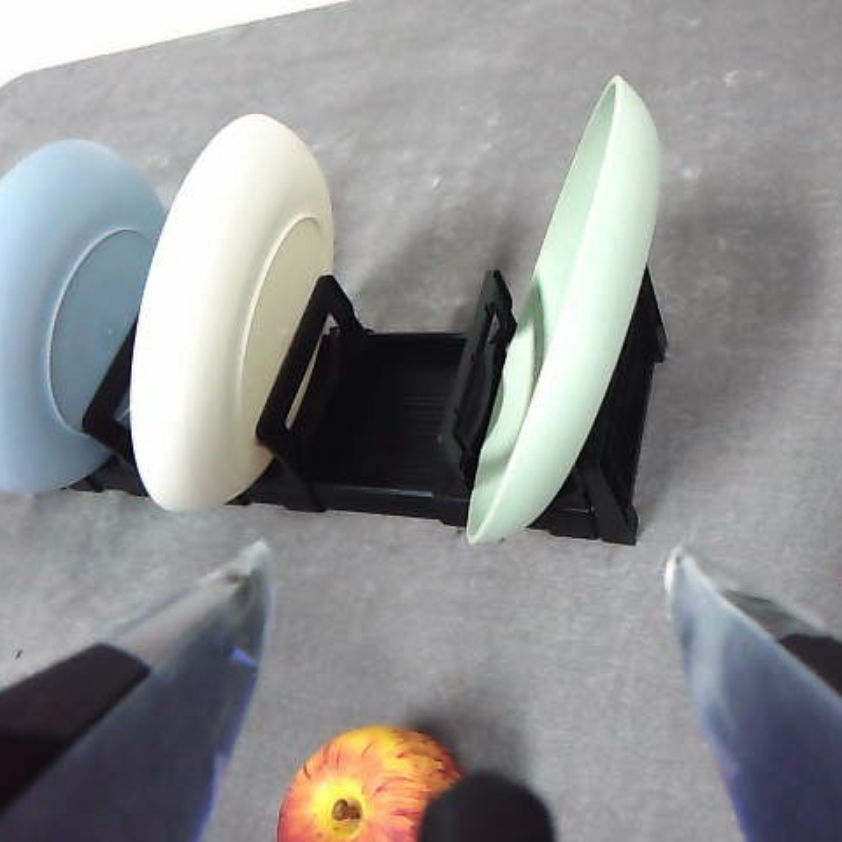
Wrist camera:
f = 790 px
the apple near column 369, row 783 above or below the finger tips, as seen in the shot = below
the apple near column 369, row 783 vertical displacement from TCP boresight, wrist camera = down by 158 mm
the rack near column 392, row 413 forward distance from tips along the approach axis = 316 mm
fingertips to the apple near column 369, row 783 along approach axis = 108 mm
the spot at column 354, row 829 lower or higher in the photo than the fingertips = lower
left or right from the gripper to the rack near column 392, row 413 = left
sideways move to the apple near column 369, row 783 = left by 38 mm
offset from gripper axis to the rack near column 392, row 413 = left by 47 mm, down by 92 mm
